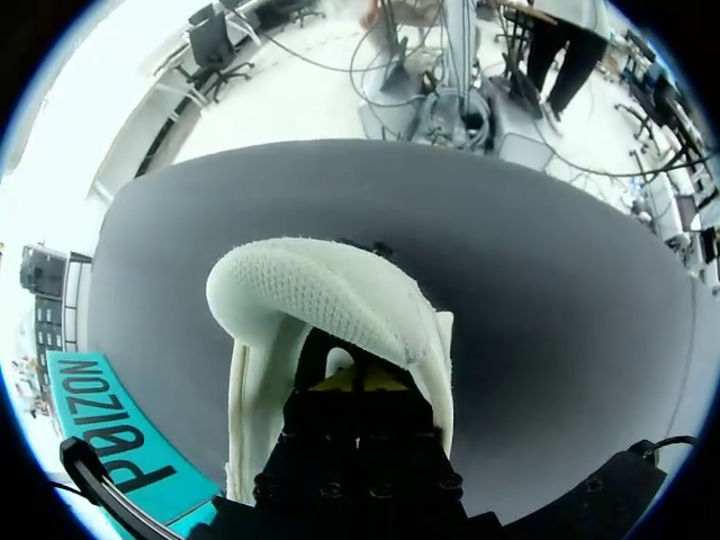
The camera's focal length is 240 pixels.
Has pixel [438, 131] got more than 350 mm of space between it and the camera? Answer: Yes
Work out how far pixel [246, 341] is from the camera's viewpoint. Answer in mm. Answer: 71 mm
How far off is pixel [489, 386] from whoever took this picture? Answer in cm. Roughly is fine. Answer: 12 cm
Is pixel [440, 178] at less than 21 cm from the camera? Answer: Yes
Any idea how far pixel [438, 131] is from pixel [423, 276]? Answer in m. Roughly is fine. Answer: 0.97 m
